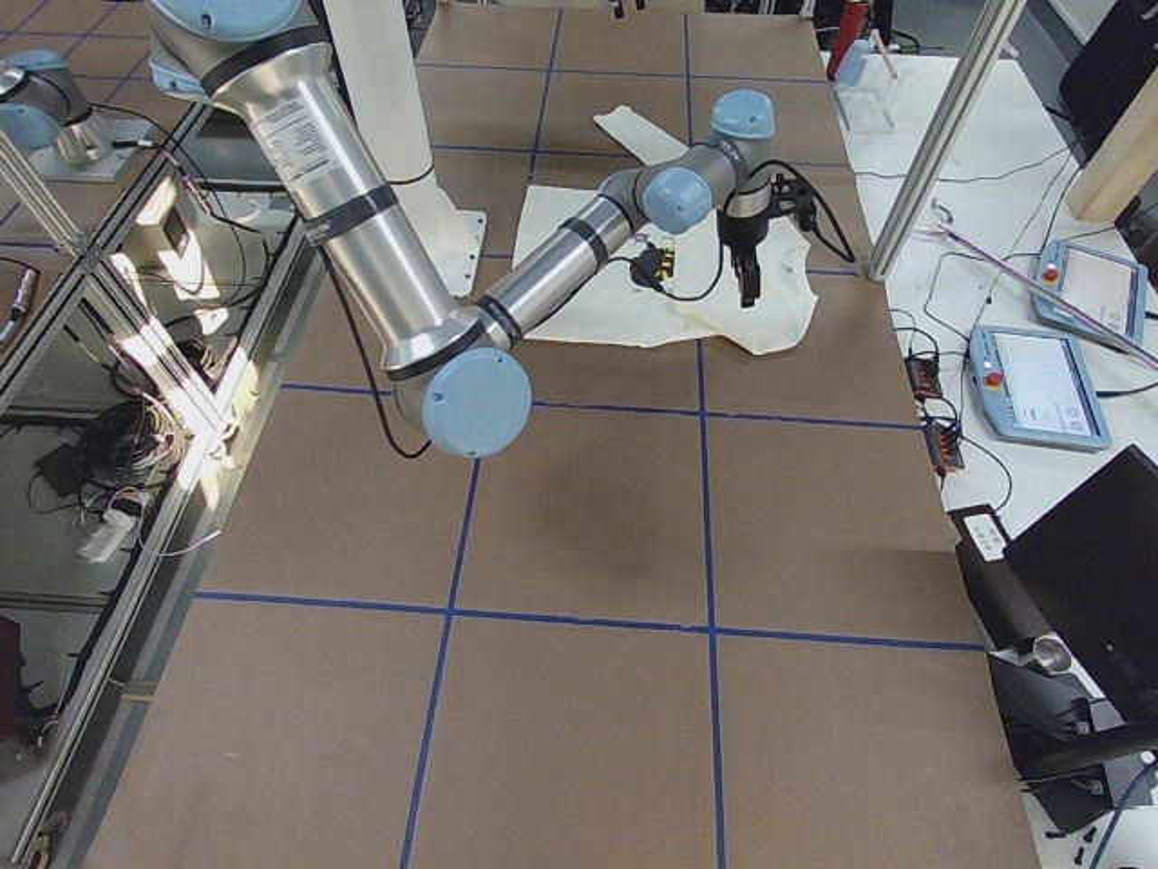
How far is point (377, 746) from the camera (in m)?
0.914
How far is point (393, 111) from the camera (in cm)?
114.8
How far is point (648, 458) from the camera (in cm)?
118.4
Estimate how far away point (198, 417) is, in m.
2.039
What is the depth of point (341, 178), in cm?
59.7
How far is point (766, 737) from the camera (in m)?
0.923
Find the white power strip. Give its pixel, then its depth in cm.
(114, 525), 184.0 cm
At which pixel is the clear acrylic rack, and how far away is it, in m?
(863, 85), 1.932 m
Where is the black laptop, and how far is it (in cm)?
(1091, 562), 86.3 cm
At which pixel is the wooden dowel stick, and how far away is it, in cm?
(887, 60), 187.2 cm
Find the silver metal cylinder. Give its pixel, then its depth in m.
(1052, 654), 1.061 m
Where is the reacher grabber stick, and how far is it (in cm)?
(1005, 265), 160.6 cm
